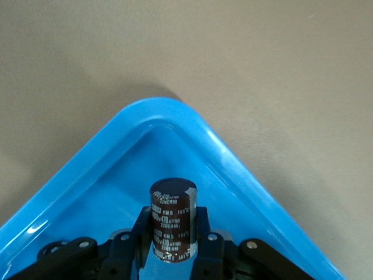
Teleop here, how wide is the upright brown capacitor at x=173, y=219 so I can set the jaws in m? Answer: 0.026 meters
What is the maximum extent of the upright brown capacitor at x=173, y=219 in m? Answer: 0.051 meters
